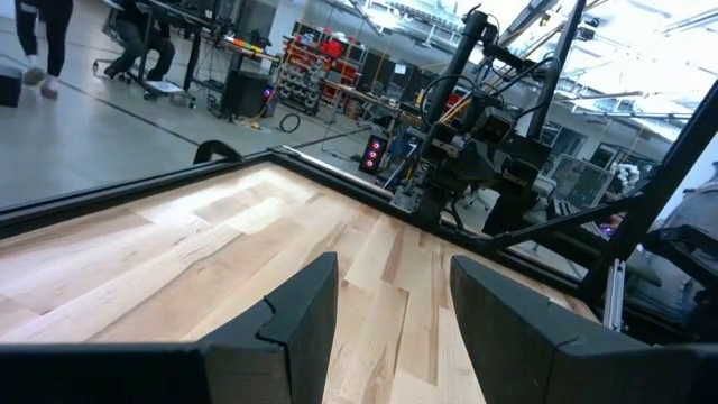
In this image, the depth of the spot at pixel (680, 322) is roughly 807 mm.
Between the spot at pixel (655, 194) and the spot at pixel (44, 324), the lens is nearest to the spot at pixel (44, 324).
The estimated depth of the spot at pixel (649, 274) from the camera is 958 mm.
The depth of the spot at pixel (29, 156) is 2012 mm.
